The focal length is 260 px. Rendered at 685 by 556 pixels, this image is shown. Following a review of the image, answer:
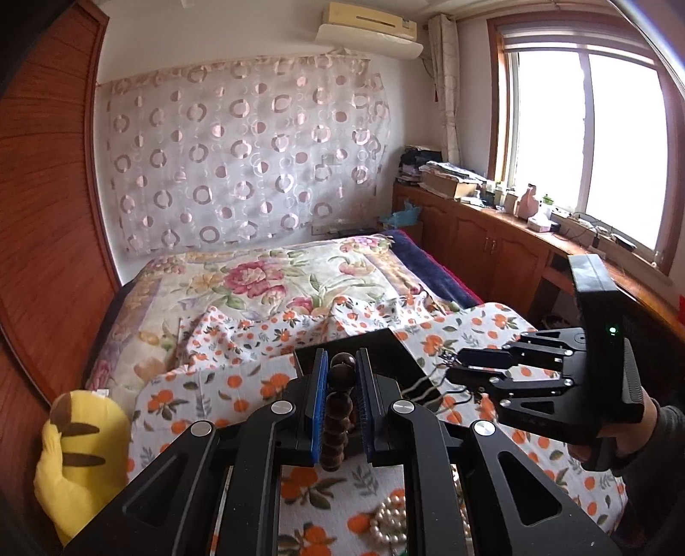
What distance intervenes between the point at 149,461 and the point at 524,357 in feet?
1.35

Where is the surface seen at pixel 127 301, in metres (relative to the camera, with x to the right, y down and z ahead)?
(-0.866, 0.042, 0.804)

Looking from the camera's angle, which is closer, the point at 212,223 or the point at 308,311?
the point at 308,311

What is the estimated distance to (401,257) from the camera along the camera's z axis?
1321mm

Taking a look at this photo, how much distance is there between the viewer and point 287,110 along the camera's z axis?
62.30 inches

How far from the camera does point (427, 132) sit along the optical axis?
202.2 cm

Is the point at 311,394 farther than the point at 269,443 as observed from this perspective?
Yes

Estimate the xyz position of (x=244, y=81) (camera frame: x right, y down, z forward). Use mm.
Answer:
(-700, -1508, 1346)

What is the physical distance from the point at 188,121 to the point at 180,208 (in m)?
0.67

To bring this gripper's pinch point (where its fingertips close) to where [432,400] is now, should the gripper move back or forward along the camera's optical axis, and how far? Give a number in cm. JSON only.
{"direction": "forward", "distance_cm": 11.5}

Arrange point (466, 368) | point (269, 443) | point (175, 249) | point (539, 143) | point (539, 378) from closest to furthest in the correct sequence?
point (269, 443)
point (466, 368)
point (539, 378)
point (539, 143)
point (175, 249)

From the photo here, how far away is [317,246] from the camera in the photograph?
137.1cm

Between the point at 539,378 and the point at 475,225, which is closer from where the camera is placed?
the point at 539,378

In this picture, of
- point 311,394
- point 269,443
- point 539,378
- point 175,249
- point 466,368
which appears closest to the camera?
point 269,443

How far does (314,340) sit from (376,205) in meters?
1.74

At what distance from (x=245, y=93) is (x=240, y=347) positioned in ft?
5.82

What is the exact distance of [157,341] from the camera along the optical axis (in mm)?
666

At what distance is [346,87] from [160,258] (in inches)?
70.71

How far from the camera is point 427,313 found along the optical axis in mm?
901

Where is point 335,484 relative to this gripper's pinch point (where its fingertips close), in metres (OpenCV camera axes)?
(-0.006, 0.158, 0.080)

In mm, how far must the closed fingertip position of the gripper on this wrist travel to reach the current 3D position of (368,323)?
600

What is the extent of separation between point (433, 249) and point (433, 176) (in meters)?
0.57

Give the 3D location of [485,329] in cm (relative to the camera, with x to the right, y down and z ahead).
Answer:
(25.4, 6.8, 41.7)

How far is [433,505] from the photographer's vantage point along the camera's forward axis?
1.61 inches

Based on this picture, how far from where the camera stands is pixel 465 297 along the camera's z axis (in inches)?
39.64

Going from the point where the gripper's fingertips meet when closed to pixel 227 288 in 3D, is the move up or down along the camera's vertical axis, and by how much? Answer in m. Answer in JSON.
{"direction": "up", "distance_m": 0.047}

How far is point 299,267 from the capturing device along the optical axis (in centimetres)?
118.1
